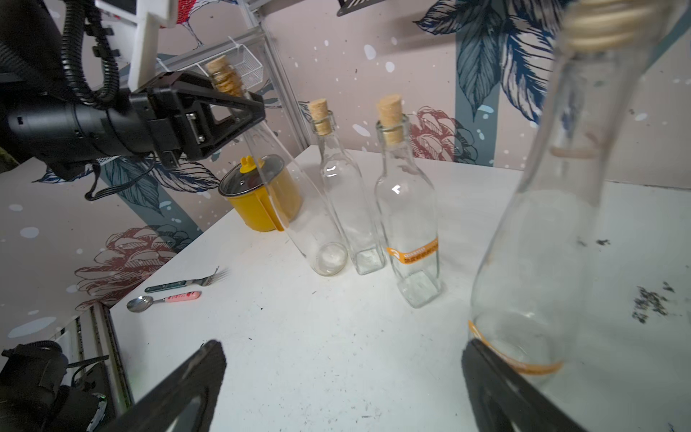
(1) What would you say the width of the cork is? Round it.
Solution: ~0.03m
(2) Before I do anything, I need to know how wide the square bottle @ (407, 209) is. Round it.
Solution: ~0.06m
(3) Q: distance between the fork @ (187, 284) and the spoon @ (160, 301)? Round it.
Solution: ~0.06m
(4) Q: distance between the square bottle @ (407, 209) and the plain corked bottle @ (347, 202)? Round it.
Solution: ~0.11m
